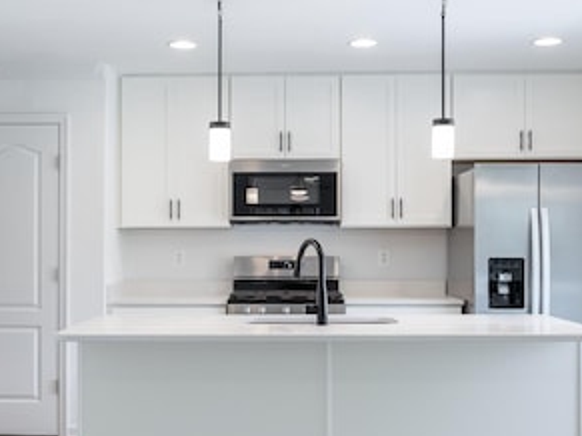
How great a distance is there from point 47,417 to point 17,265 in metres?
0.98

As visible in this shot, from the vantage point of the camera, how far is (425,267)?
5861 mm

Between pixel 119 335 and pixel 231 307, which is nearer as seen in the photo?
pixel 119 335

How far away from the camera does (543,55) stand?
5.07m

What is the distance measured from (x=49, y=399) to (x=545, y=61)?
373 cm

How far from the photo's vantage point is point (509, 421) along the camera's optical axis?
343 cm

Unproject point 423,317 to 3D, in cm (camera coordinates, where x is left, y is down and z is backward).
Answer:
(-61, 46, -389)

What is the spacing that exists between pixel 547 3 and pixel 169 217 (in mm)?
2694

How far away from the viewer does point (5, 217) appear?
520 cm

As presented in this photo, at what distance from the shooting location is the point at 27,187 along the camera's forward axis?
17.1 feet

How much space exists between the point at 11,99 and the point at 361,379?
3.11 metres

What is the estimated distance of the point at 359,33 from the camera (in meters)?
4.50

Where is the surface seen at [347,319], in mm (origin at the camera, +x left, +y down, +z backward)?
(-261, 475, -3918)

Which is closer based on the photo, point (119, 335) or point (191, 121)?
point (119, 335)

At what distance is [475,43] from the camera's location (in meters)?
4.77

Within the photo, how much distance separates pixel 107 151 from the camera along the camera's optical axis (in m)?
5.28

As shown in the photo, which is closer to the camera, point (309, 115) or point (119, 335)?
point (119, 335)

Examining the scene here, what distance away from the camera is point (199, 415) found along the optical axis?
11.2 ft

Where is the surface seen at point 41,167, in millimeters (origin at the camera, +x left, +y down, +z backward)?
(1581, -322, -5218)

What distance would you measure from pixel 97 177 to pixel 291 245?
4.70 ft

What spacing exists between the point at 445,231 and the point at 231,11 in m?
2.51
